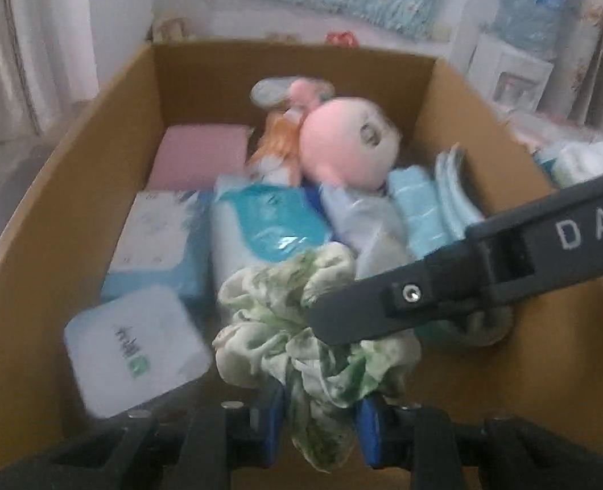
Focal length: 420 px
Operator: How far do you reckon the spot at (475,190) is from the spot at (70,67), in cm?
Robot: The distance is about 151.7cm.
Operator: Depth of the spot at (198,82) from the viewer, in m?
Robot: Approximately 0.403m.
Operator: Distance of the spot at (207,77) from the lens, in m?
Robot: 0.402m, roughly.
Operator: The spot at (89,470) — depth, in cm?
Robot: Close to 6.3cm.
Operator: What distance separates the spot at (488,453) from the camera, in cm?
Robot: Its depth is about 7.7cm.
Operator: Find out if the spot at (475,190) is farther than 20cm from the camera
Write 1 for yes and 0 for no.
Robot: 1
